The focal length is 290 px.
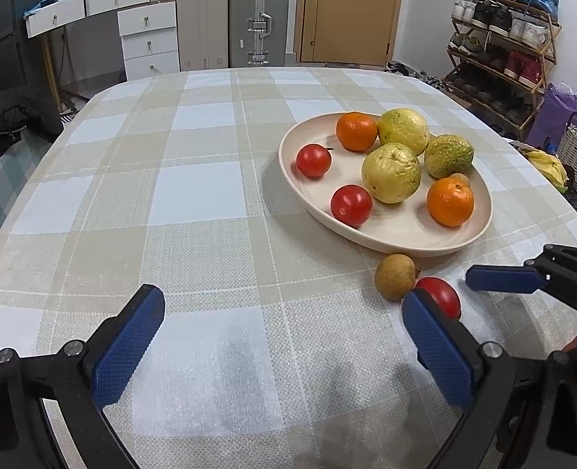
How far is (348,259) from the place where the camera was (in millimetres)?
226

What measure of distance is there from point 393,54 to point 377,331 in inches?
148.65

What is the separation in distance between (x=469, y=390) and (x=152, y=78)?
673 millimetres

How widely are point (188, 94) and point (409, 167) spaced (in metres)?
0.393

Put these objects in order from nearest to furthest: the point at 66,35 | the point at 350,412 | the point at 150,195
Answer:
the point at 350,412 < the point at 150,195 < the point at 66,35

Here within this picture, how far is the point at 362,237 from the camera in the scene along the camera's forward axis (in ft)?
0.661

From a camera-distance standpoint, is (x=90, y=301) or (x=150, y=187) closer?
(x=90, y=301)

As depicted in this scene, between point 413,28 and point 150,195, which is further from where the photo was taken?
point 413,28

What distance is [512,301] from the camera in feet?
0.650

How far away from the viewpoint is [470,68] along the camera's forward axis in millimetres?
1633

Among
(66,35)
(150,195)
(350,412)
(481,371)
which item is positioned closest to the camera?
(481,371)

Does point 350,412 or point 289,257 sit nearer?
point 350,412

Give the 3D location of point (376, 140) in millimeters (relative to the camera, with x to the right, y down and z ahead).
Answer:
(117, -122, 350)

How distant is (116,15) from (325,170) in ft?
8.789

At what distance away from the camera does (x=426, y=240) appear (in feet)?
0.790

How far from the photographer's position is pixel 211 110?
392 millimetres

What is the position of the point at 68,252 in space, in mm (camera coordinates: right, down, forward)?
(-196, 22, 201)

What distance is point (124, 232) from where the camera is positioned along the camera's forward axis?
0.224m

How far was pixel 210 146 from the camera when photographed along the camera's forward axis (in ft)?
1.059

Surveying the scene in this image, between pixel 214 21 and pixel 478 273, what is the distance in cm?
213.5

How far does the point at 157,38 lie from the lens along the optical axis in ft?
4.910

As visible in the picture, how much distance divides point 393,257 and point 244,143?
0.227m

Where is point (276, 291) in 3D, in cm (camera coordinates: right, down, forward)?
(-0.8, 4.1, 20.3)
